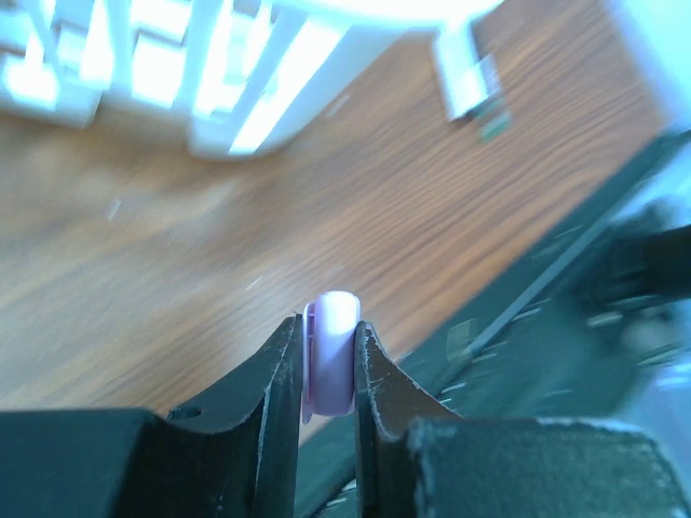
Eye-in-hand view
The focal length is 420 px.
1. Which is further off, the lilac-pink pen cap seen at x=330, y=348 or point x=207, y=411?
lilac-pink pen cap seen at x=330, y=348
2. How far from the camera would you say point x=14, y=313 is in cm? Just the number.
18.2
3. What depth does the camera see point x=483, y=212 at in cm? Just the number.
32.2
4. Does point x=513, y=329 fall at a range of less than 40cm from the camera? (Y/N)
Y
